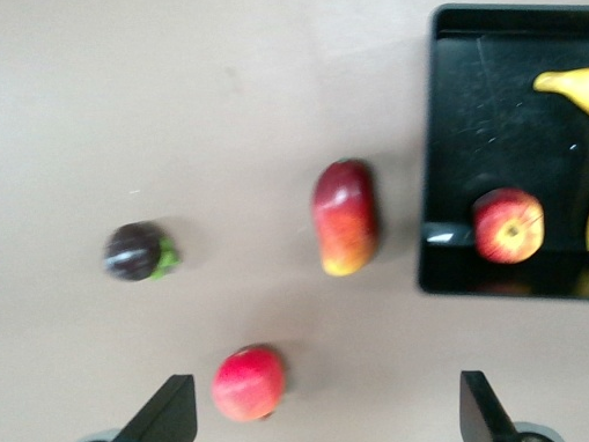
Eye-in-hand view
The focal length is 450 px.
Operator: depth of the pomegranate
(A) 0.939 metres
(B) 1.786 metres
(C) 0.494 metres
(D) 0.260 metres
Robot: (C)
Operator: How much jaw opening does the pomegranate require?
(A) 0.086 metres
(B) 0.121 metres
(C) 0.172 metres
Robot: (A)
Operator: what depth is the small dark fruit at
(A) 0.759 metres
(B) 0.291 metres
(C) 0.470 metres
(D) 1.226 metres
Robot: (C)
